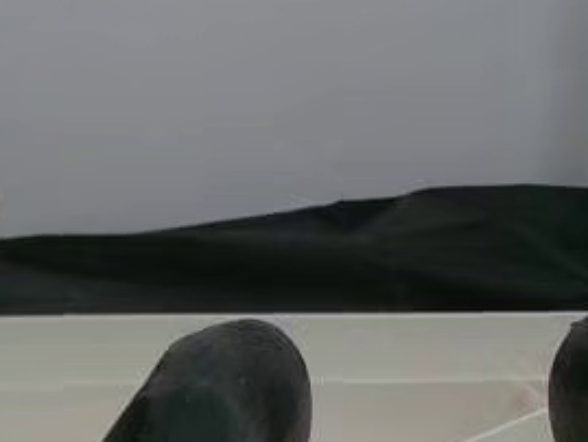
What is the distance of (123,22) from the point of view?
46.9 centimetres

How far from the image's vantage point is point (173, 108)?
479mm

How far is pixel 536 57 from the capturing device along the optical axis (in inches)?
18.82

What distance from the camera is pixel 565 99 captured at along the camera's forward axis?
0.48 m

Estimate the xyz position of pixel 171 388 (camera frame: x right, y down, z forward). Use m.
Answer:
(-0.010, 0.014, 0.076)

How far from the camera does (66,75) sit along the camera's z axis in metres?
0.48

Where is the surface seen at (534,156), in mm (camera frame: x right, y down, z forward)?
(134, -35, 489)

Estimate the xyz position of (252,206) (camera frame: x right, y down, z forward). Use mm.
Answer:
(-22, -7, 489)

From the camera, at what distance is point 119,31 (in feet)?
1.54

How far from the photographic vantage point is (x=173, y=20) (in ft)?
1.54

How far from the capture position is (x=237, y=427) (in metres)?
0.07

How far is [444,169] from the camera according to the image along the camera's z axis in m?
0.49
